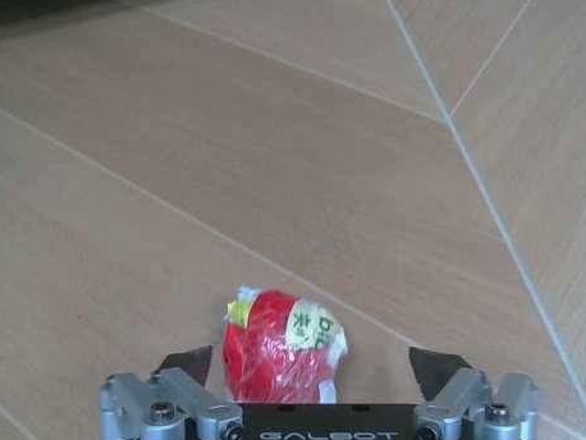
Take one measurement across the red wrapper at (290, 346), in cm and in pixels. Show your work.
Physical size ≈ 5.5 cm
Edges: (222, 343), (347, 349)
Size in pixels = √((347 - 222)² + (349 - 343)²) = 125 px
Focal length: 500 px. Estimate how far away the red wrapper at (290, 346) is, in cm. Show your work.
Depth = focal length · physical size / size in pixels = 500 · 5.5 / 125 = 22.0 cm
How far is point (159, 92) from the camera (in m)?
0.35
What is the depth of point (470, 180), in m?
0.28
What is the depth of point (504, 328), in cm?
24.1
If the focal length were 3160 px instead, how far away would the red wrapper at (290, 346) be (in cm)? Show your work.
Depth = focal length · physical size / size in pixels = 3160 · 5.5 / 125 = 139.0 cm
